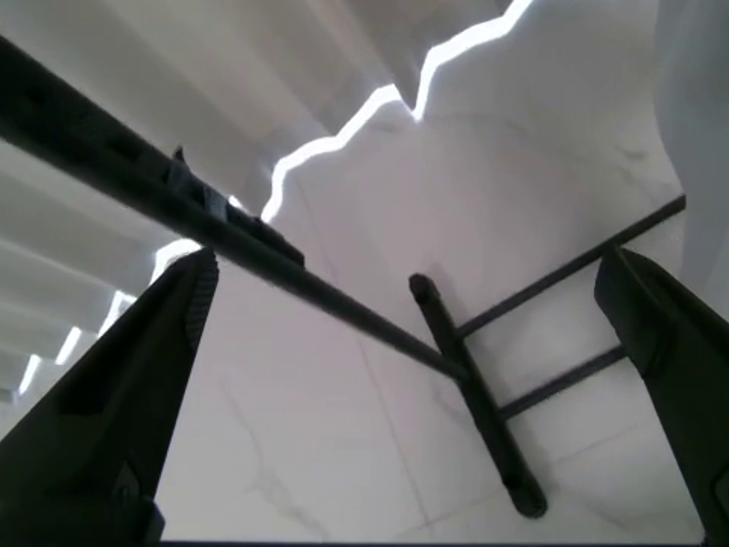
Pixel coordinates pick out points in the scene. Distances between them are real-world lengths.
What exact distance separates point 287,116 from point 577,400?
75.9cm

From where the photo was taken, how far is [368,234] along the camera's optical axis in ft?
3.18

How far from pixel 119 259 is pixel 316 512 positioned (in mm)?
730

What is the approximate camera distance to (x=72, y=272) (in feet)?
3.65

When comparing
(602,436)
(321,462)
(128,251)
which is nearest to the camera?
(602,436)

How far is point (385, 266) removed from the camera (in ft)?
3.03

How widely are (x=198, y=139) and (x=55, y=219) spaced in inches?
13.49

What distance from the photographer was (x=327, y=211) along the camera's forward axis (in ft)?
3.42

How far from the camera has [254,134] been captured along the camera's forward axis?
1.04m

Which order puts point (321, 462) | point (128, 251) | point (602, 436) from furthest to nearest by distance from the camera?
point (128, 251) → point (321, 462) → point (602, 436)

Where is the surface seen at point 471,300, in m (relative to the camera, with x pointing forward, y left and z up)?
(0.822, -0.177, -0.044)

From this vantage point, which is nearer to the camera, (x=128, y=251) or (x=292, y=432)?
(x=292, y=432)

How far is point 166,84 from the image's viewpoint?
885 mm

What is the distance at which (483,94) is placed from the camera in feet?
3.15

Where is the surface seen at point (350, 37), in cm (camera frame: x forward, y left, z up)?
(93.1, 2.8, 44.5)

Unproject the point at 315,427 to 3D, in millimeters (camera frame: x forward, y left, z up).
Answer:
(871, 87, -272)

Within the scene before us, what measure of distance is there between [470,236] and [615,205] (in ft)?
0.76

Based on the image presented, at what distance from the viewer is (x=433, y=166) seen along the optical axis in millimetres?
955

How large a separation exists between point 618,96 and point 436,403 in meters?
0.60

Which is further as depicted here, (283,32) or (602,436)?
(283,32)

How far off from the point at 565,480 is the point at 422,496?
8.20 inches

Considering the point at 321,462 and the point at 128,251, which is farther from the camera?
the point at 128,251

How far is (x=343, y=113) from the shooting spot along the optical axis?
1060 mm
